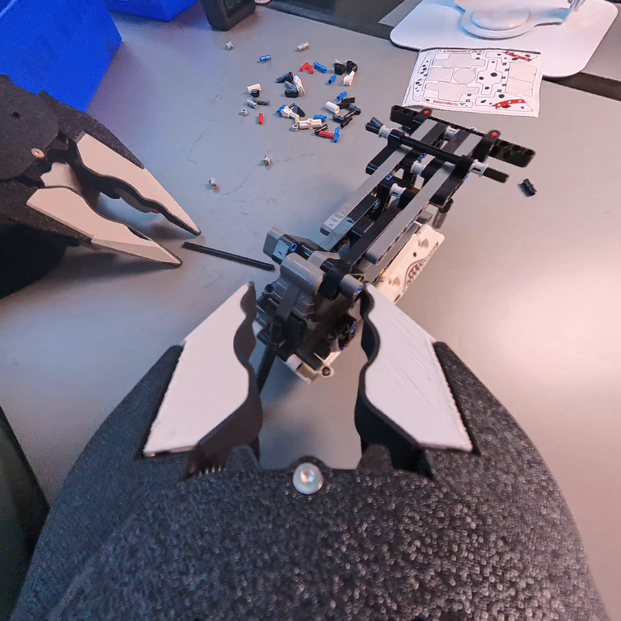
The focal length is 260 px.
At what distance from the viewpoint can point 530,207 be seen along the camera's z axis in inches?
8.78

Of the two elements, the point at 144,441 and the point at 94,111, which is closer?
the point at 144,441

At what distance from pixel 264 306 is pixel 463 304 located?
151 mm

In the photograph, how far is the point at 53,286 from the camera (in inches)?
9.96

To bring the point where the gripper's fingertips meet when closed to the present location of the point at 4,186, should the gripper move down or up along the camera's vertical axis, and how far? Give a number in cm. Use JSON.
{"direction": "up", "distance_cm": 6.9}

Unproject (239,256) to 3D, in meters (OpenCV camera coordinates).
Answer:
(-0.064, -0.049, 0.237)

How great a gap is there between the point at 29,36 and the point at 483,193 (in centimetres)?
51.2

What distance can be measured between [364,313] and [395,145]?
0.379 feet

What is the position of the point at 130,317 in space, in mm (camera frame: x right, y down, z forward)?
(-159, 6, 229)

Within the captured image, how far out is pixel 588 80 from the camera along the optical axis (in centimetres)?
27.3

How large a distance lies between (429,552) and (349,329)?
4.19 inches

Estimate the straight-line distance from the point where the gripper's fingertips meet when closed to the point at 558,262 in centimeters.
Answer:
19.9

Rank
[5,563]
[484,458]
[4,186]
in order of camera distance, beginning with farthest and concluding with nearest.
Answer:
[4,186]
[5,563]
[484,458]

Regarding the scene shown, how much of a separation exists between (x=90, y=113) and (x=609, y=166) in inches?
23.85

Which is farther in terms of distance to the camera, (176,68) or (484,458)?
(176,68)

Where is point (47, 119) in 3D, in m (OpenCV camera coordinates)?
(-0.187, -0.135, 0.185)

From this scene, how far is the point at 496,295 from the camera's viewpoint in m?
0.20

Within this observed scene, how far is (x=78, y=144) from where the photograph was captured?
0.645 ft

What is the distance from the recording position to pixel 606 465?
0.495ft

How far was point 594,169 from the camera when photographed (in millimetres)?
230

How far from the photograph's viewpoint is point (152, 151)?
31.7cm

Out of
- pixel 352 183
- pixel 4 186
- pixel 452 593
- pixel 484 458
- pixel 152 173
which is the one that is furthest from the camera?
pixel 152 173

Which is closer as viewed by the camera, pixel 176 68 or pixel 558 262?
pixel 558 262

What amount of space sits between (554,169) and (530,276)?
0.390ft

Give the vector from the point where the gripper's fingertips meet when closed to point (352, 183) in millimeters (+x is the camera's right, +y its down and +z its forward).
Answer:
(42, -112, 106)

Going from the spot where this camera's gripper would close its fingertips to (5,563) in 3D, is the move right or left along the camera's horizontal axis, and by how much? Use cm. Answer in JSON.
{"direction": "left", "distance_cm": 17.6}

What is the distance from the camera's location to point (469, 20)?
0.33m
